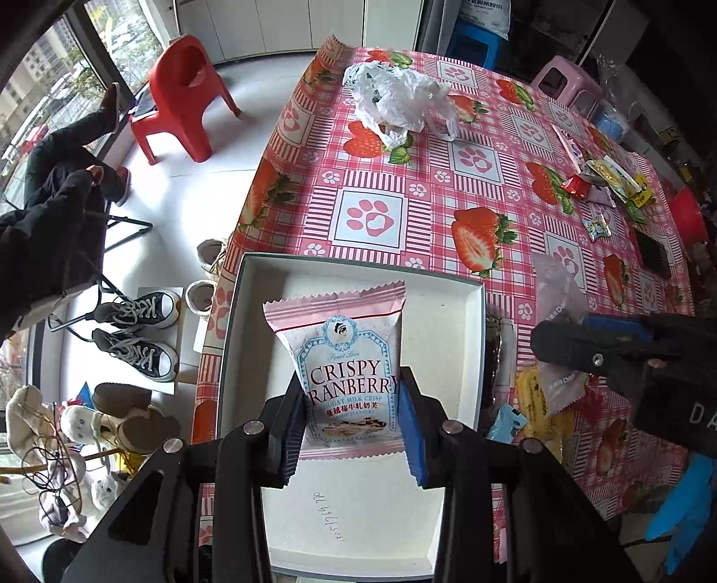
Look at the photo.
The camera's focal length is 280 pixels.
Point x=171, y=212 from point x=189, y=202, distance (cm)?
8.7 centimeters
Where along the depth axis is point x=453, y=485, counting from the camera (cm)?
Point x=453, y=485 sits about 5.5 centimeters away.
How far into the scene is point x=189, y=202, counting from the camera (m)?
Somewhere near 0.879 meters.
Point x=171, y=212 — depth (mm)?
That's 870 millimeters.
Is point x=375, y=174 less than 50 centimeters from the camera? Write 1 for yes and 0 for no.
1
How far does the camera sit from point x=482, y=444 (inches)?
It's about 2.6 inches away.
